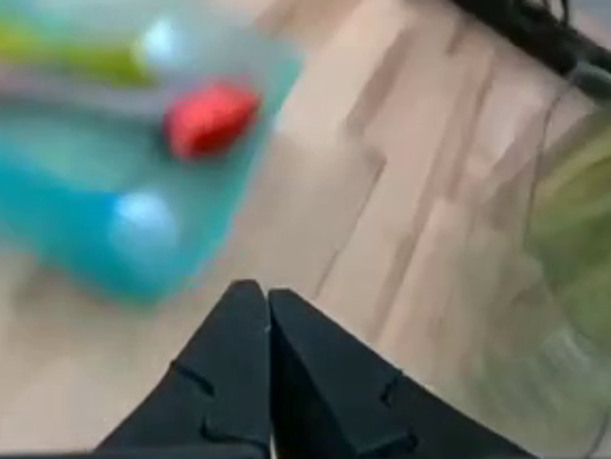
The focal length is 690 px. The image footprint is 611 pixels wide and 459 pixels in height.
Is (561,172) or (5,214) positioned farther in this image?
(561,172)

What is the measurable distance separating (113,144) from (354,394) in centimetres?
35.1

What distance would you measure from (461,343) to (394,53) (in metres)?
0.28

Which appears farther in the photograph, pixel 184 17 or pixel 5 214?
pixel 184 17

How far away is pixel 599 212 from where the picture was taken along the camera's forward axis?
0.41 metres

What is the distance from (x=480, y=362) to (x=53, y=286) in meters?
0.26

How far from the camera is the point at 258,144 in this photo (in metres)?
0.46

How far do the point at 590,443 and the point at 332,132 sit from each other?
25.2 centimetres

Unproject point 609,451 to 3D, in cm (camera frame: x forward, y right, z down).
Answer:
(44.5, 18.0, 13.3)

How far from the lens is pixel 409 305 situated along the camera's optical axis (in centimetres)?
43.8

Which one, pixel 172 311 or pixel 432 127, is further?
pixel 432 127

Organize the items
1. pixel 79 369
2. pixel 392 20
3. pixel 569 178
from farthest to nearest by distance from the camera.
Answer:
pixel 392 20 → pixel 569 178 → pixel 79 369

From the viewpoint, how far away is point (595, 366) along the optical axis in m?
0.38

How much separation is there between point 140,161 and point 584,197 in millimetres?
264

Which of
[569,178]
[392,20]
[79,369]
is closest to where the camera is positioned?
[79,369]

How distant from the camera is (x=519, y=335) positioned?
1.413 ft

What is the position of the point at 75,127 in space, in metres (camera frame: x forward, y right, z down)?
(0.389, -0.136, -0.060)

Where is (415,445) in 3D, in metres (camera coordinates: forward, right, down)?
(0.063, 0.009, 0.019)

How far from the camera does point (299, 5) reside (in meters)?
0.58

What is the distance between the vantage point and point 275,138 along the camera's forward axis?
0.47 m

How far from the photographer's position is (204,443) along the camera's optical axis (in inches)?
2.38

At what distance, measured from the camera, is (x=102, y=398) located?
0.31 metres

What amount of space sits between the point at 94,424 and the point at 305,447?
0.25m
